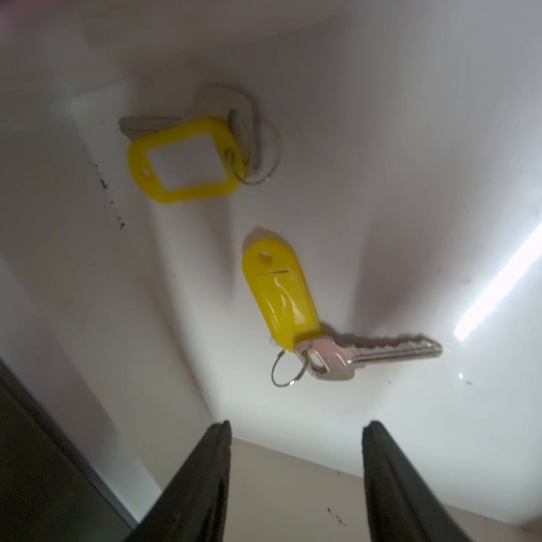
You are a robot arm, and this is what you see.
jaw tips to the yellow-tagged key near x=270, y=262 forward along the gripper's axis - 34 mm
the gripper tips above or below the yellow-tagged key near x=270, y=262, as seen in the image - below
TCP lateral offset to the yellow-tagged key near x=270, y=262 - 9 mm left
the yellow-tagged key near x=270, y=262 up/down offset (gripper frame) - 40 mm up
